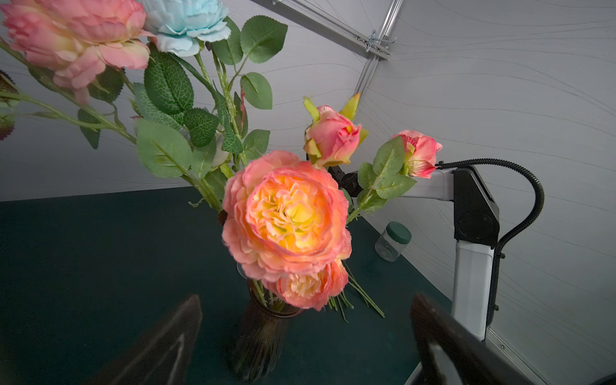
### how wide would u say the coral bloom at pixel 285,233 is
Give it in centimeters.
8.0 centimeters

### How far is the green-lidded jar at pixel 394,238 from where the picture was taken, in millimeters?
705 millimeters

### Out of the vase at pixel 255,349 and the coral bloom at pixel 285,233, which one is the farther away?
the vase

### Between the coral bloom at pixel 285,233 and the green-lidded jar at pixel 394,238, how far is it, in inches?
26.1 inches

